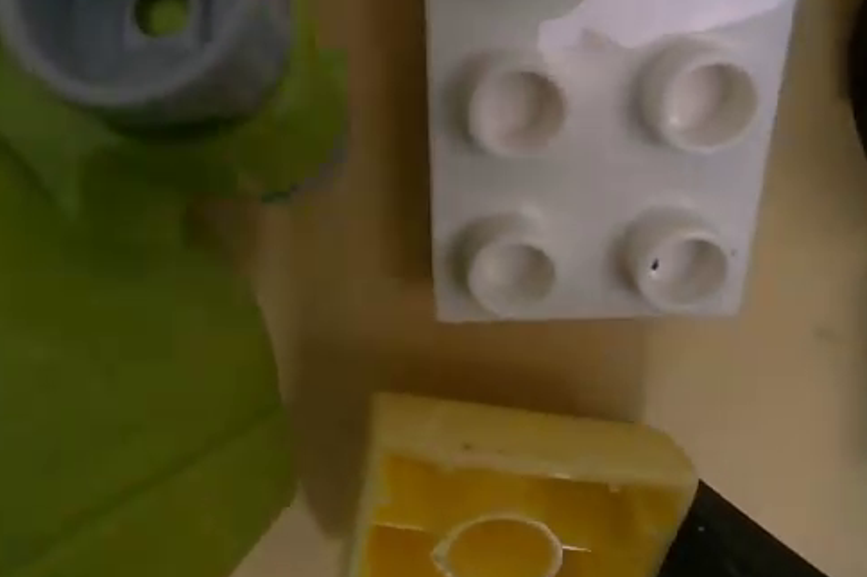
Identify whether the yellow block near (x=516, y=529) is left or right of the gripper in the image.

right

